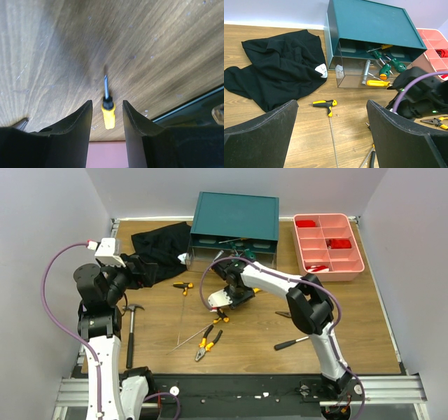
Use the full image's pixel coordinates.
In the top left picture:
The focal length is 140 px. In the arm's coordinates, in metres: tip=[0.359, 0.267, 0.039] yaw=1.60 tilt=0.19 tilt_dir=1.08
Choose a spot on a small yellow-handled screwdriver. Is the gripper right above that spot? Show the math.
Small yellow-handled screwdriver: at (109, 117)
Where the gripper would land: (104, 87)
Gap right in the picture ≈ 0.001 m
Gap up in the picture ≈ -0.053 m
Picture right, in the arm's axes = (cos(yaw), sin(yaw)) = (cos(1.60), sin(1.60)) = (-0.029, 1.000)
Picture up, in the arm's axes = (-sin(yaw), cos(yaw)) = (-1.000, -0.029)
Move = gap right · picture right + gap up · picture up = 0.001 · (-0.029, 1.000) + (-0.053) · (-1.000, -0.029) = (0.053, 0.003) m
Goal = tip + move = (0.359, 0.267) + (0.053, 0.003) = (0.412, 0.270) m
Length of the move = √(0.053² + 0.003²) = 0.053 m
Lined up (within 0.02 m)? 0.053 ≥ 0.02, so no
